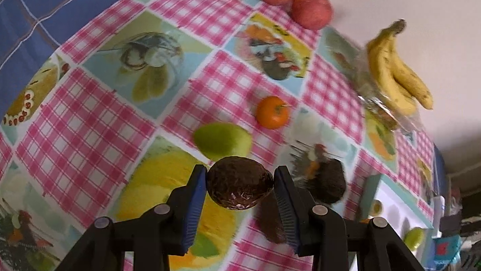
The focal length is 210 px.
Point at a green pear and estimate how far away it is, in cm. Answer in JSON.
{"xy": [223, 141], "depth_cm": 17.3}
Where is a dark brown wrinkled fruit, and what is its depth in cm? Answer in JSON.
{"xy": [239, 186], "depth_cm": 10.3}
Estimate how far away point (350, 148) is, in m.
0.263
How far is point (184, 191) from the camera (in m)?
0.087
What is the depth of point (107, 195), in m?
0.145
